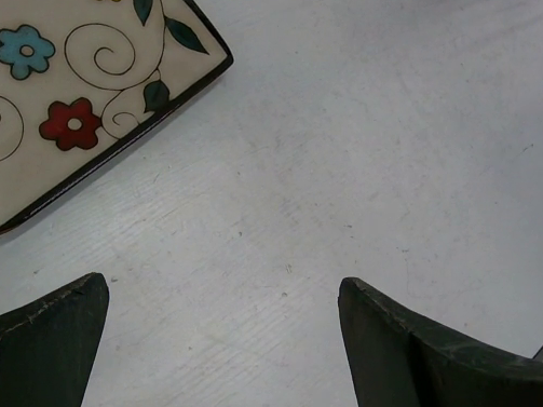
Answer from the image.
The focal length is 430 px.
- is the gripper right of the plate @ (19, 99)
Yes or no?
- yes
- Suppose you drive the end effector forward by 80 mm. Would you still come up short of the plate @ (19, 99)? Yes or no?
- yes
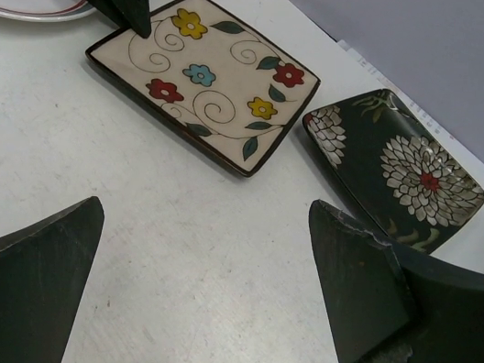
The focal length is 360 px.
- is the gripper right of the square black floral plate @ (401, 176)
Yes or no?
- no
- Suppose you drive the end effector forward by 90 mm. Would you still come up short of the square black floral plate @ (401, 176)? Yes or no?
- yes
